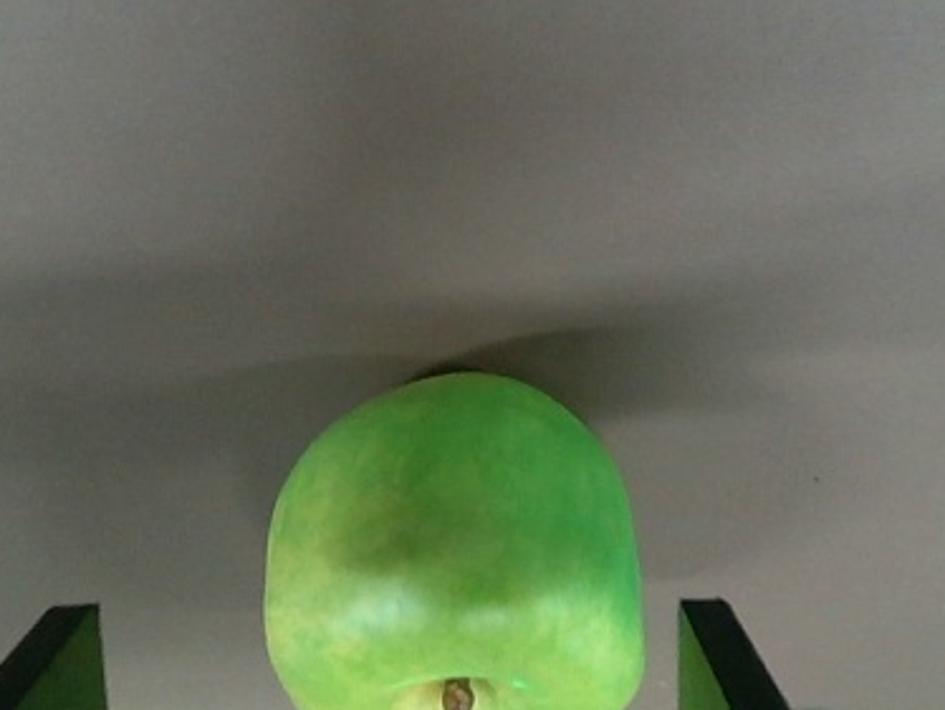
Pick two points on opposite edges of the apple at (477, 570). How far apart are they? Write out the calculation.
True span ≈ 7.6 cm
Endpoints: (263, 613), (632, 539)
Span in pixels = sqrt((632 - 263)^2 + (613 - 539)^2) = 376 px
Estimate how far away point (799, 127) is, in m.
0.190
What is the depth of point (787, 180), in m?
0.196
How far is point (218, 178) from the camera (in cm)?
20.4
